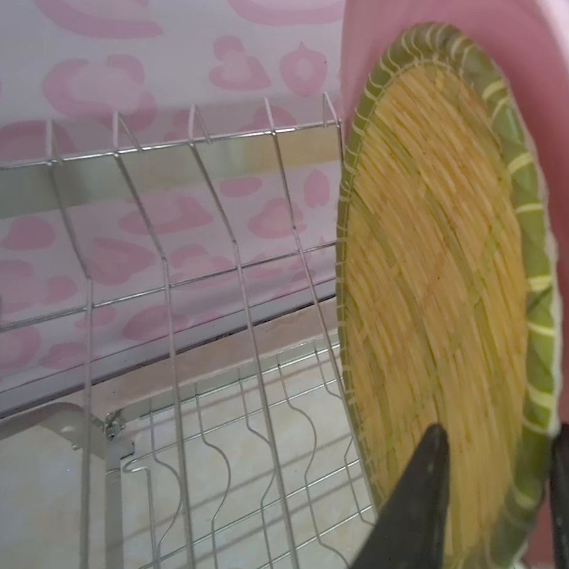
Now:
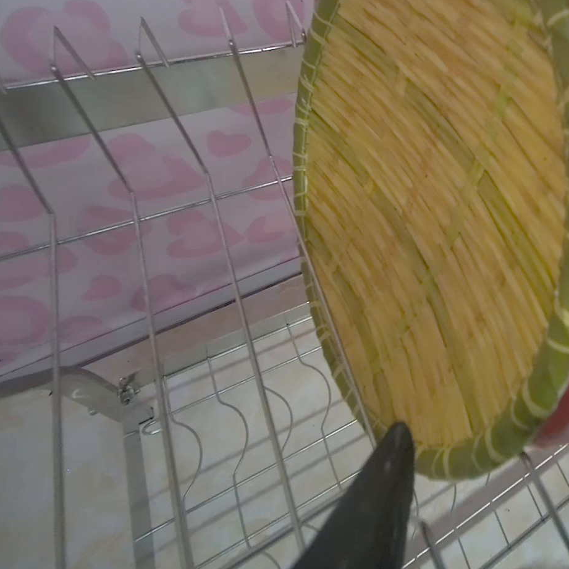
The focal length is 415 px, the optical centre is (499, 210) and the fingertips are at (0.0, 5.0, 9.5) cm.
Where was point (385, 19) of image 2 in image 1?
[410, 127]
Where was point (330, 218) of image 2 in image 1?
[364, 289]
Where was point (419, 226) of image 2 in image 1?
[431, 322]
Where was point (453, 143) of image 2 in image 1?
[459, 258]
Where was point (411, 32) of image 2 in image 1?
[429, 146]
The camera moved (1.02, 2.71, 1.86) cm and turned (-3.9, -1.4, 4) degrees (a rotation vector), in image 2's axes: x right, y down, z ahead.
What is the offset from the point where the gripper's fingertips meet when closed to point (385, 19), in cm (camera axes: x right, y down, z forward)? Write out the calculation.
Match in image 1: (410, 127)
Lens distortion: small
Corrected for the turn = (410, 127) rotated by (3.9, 1.4, -4) degrees = (413, 104)
Parallax in y = 104 - 19 = 85 px
Pixels from centre = 104 - 210 = -106 px
Depth = (focal length · move down - pixels from centre · move ahead) / parallax = (415 · 2.71 - (-106) · 1.86) / 85 = (1124.65 - (-197.16)) / 85 = 1321.81 / 85 = 15.6 cm
Right of the camera ≈ -4.2 cm
Down from the camera ≈ -6.7 cm
Offset = (right, down, depth) - fingertips = (-4.2, -6.7, 15.6) - (0.0, 5.0, 9.5) = (-4.2, -11.7, 6.1) cm
Would the fingertips close on that exact spot? no
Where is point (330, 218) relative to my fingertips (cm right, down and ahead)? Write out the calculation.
Match in image 1: (364, 289)
Lens distortion: small, but non-square pixels can throw off triangulation
Depth by eye ≈ 19.3 cm
Right of the camera = (x - centre x) · depth / focal length = (330 - 499) · 19.3 / 415 = -7.9 cm
Down from the camera = (y - centre y) · depth / focal length = (218 - 210) · 19.3 / 415 = 0.4 cm
Offset = (right, down, depth) - fingertips = (-7.9, 0.4, 19.3) - (0.0, 5.0, 9.5) = (-7.9, -4.6, 9.8) cm
Would the fingertips close on that exact spot? no
